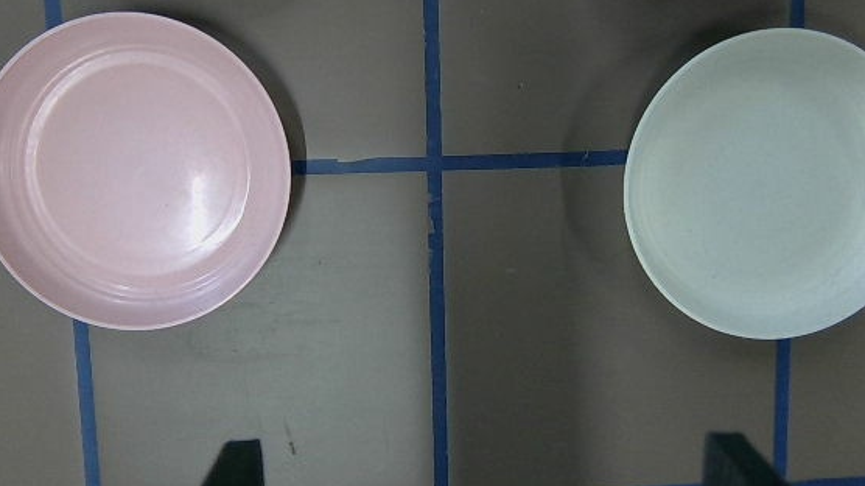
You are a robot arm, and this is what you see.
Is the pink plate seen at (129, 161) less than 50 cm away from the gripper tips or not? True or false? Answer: True
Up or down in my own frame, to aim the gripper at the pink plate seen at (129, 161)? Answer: Up
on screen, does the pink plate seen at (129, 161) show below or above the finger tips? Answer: Above
